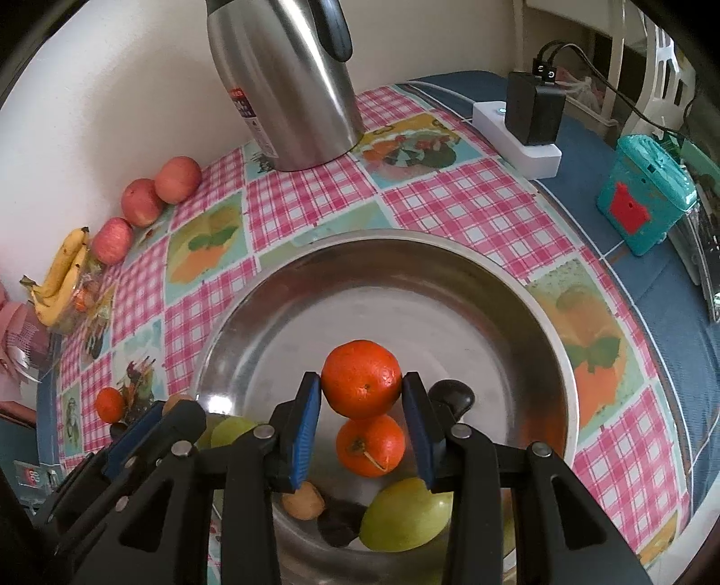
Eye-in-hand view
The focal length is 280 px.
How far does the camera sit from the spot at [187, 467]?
Approximately 5.6 cm
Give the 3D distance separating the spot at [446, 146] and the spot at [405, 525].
Approximately 31.0 cm
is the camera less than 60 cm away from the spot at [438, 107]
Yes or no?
Yes
